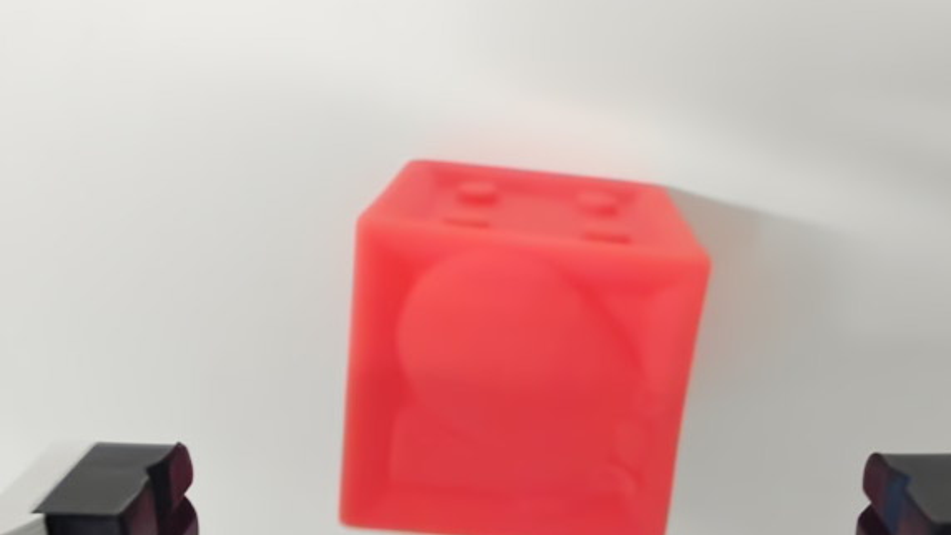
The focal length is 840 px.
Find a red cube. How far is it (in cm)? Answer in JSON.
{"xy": [529, 301], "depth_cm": 12.9}
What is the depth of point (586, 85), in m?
0.168
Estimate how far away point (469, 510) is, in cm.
13.8
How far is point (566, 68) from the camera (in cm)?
16.7
